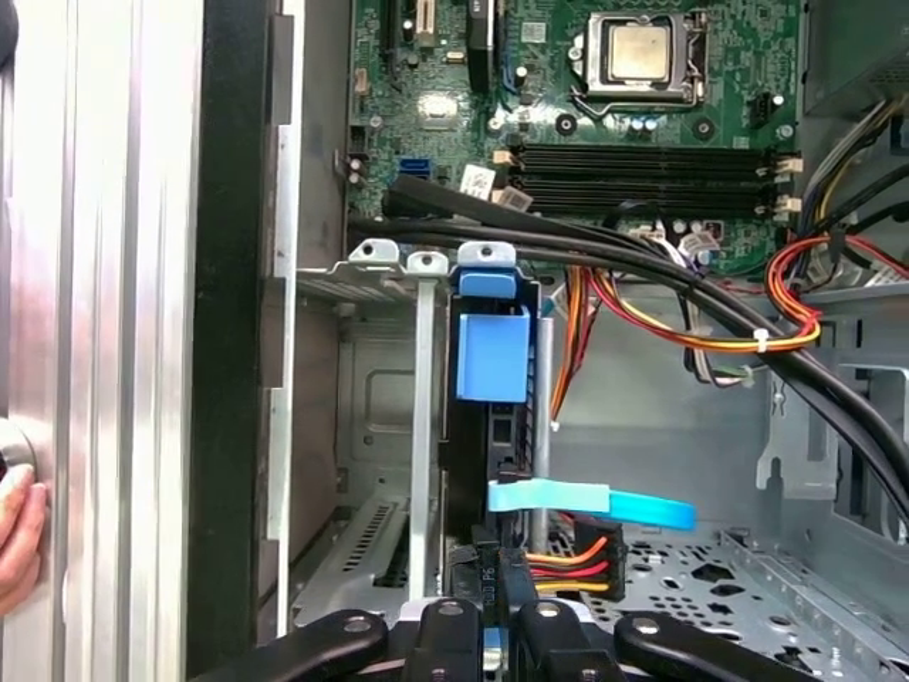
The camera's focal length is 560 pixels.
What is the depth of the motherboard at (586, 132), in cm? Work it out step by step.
Physical size ~ 24.3 cm
Opposite edges: (351, 128), (795, 137)
Size in pixels = sqrt((795 - 351)**2 + (137 - 128)**2) = 444 px
Distance from the camera = focal length * physical size / size in pixels = 560 * 24.3 / 444 = 30.6 cm
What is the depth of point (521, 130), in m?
0.31
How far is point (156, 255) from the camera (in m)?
0.34
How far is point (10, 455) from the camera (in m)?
0.33
